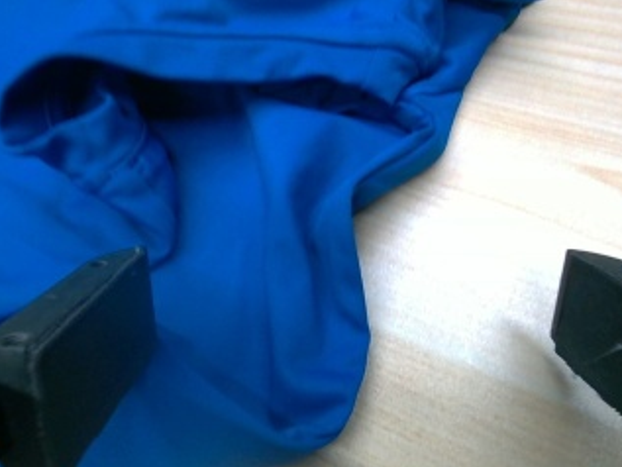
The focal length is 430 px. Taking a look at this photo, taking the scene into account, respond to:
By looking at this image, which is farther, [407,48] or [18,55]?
[18,55]

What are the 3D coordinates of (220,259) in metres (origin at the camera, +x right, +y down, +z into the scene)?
(-0.020, 0.006, 0.097)

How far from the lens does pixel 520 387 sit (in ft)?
0.33

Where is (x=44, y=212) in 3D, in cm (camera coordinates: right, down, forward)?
(-7.0, -0.5, 11.2)

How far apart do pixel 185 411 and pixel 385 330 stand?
52mm

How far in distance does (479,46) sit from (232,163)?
0.315 ft

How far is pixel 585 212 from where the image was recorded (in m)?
0.12

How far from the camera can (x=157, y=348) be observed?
0.09 meters

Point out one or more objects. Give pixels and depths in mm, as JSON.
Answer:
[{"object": "cloth", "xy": [222, 242], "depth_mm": 99}]

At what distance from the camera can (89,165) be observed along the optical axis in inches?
4.14

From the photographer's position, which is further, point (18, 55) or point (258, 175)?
point (18, 55)

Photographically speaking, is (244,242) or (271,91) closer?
(244,242)

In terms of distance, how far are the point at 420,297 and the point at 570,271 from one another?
0.04m

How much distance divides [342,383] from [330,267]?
0.93 inches

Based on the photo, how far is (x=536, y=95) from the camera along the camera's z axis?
14.4 centimetres

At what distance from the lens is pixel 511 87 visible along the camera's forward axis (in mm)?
147

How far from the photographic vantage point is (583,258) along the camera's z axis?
78 mm

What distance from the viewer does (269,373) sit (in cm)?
8.5
